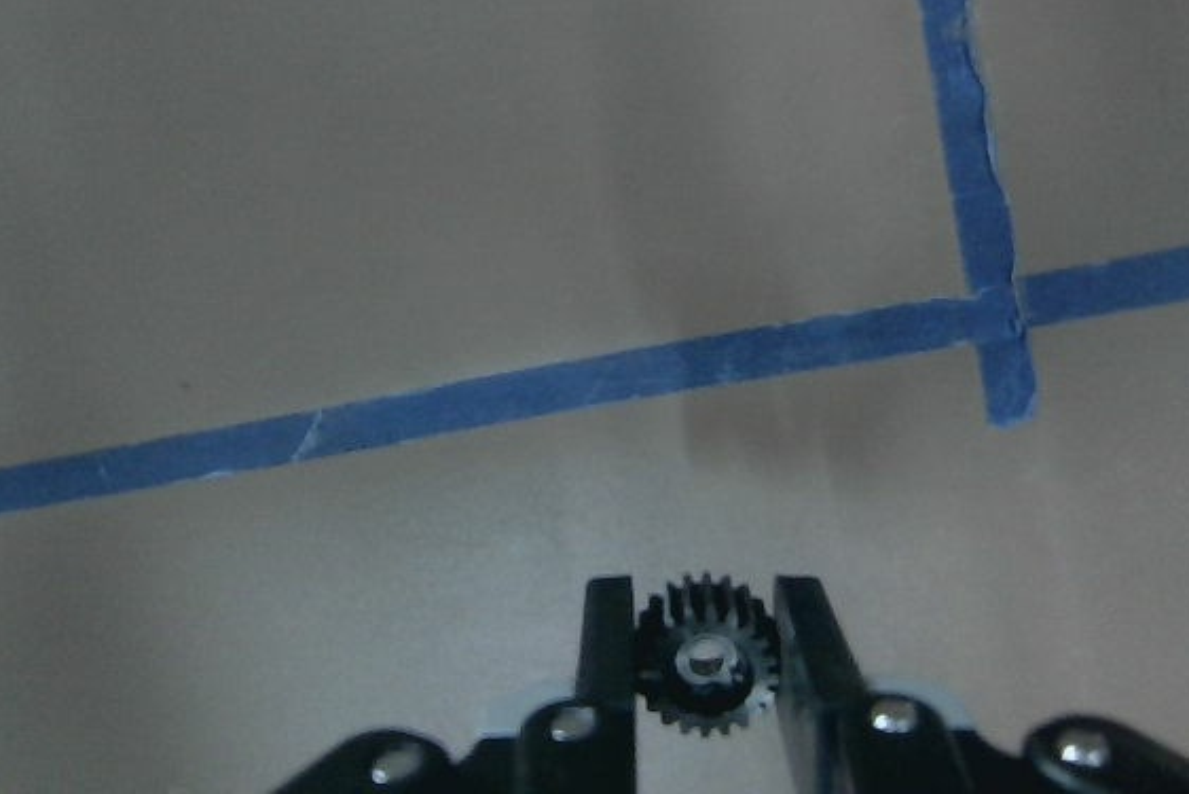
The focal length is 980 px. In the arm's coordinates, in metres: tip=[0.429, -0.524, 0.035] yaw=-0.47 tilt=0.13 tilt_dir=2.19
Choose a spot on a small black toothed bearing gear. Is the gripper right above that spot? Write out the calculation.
Small black toothed bearing gear: at (705, 670)
Spot straight below the gripper: (702, 640)
Offset right in the image: about 0.001 m
Offset up in the image: about 0.005 m (as if seen from straight overhead; perspective puts the point's pixel below the landing spot)
Image right, in the arm's axes = (cos(yaw), sin(yaw)) = (cos(-0.47), sin(-0.47)) = (0.892, -0.453)
Image up, in the arm's axes = (-sin(yaw), cos(yaw)) = (0.453, 0.892)
Move = offset right * image right + offset up * image up = 0.001 * (0.892, -0.453) + 0.005 * (0.453, 0.892) = (0.003, 0.004) m
Goal = tip + move = (0.429, -0.524) + (0.003, 0.004) = (0.432, -0.520) m
Distance to move = sqrt(0.003^2 + 0.004^2) = 0.005 m
Lined up (within 0.02 m)? 0.005 < 0.02, so yes
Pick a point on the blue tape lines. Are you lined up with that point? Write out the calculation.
Blue tape lines: at (995, 333)
Spot straight below the gripper: (702, 640)
Offset right in the image: about 0.054 m
Offset up in the image: about 0.046 m
Image right, in the arm's axes = (cos(yaw), sin(yaw)) = (cos(-0.47), sin(-0.47)) = (0.892, -0.453)
Image up, in the arm's axes = (-sin(yaw), cos(yaw)) = (0.453, 0.892)
Move = offset right * image right + offset up * image up = 0.054 * (0.892, -0.453) + 0.046 * (0.453, 0.892) = (0.069, 0.017) m
Goal = tip + move = (0.429, -0.524) + (0.069, 0.017) = (0.498, -0.507) m
Distance to move = sqrt(0.069^2 + 0.017^2) = 0.071 m
Lined up (within 0.02 m)? 0.071 >= 0.02, so no
